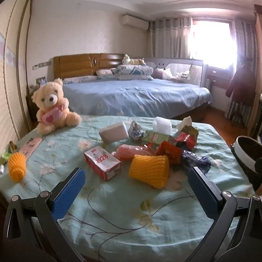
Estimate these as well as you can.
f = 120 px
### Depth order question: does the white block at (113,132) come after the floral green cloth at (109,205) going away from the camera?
Yep.

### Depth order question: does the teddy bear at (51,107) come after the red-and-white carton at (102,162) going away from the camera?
Yep.

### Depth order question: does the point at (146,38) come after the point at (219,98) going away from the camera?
Yep.

